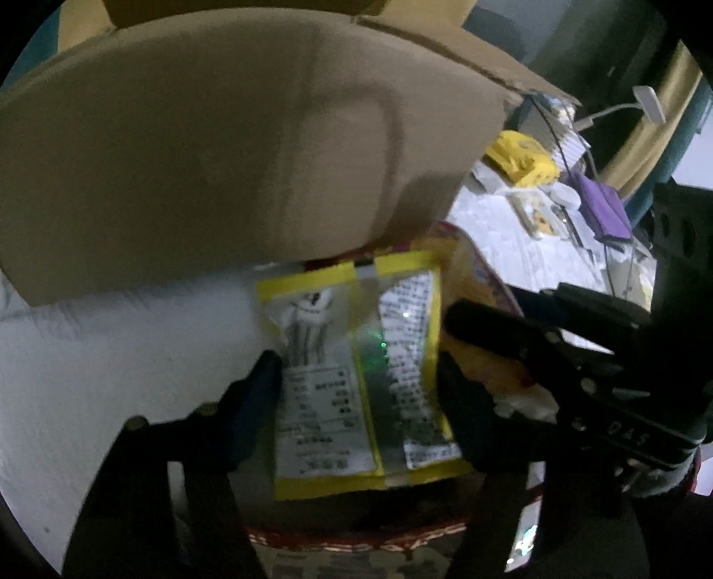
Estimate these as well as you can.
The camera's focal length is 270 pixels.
The camera is separated from point (284, 503) by 9.4 centimeters.
Point (343, 210) appears at a camera distance of 10.8 centimeters.
Point (156, 373) and point (208, 310) differ in depth, and the closer of them is point (156, 373).
Measured point to point, point (504, 290) and point (208, 310) are 15.0 centimeters apart.
